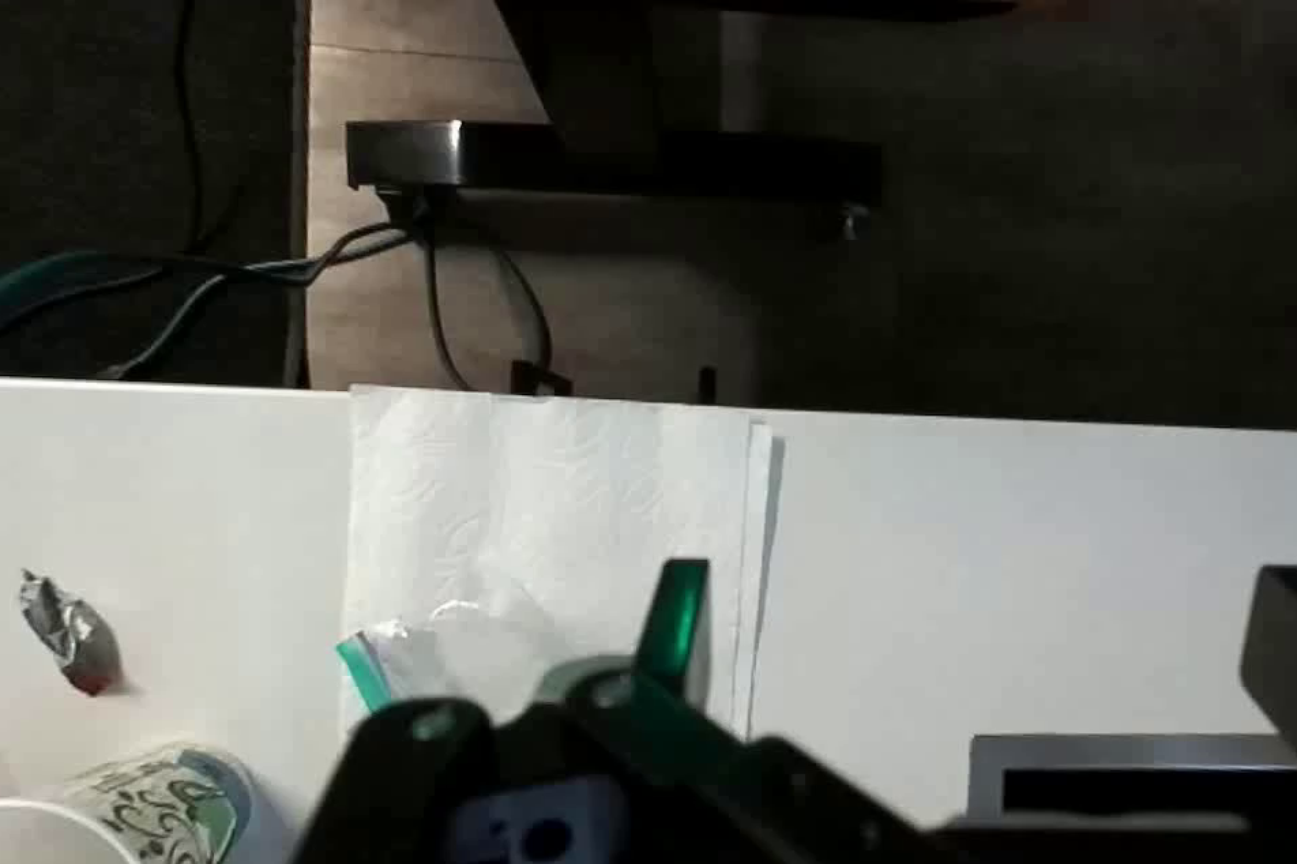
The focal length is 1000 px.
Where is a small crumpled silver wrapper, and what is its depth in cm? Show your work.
Location: (68, 633)
Edge pixels: (31, 571), (114, 689)
Size in the image = sqrt((114 - 31)^2 + (689 - 571)^2) = 144 px
Real size: about 6.2 cm
Depth = focal length * real size / size in the image = 1000 * 6.2 / 144 = 43.1 cm
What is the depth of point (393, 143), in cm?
116.3
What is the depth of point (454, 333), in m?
1.280
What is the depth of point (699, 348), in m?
1.310
